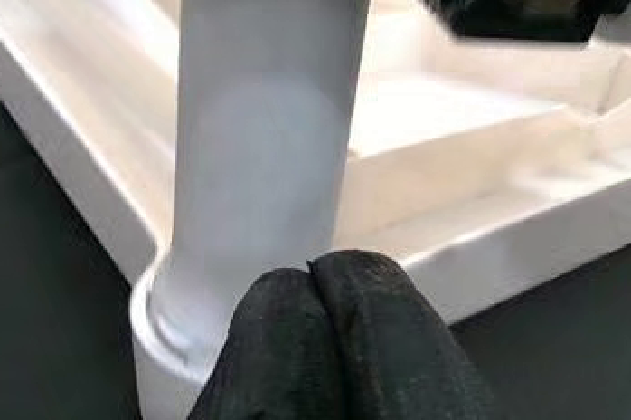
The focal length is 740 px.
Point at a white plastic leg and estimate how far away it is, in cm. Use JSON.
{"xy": [272, 35], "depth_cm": 11.2}
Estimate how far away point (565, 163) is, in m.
0.310
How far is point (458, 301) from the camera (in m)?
0.212
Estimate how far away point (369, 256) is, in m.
0.100
